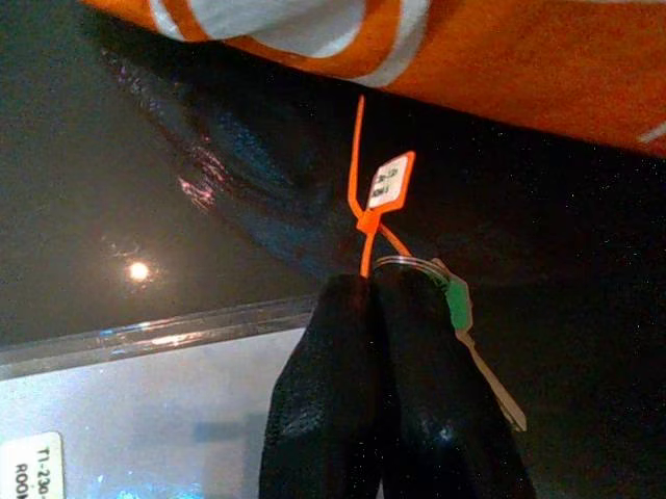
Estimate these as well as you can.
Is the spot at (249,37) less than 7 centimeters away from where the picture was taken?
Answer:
Nope
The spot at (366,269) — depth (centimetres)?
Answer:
11.7 centimeters
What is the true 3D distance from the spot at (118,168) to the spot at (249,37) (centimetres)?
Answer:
5.5 centimeters
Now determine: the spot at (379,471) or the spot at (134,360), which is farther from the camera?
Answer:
The spot at (134,360)
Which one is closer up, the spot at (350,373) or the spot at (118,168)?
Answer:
The spot at (350,373)
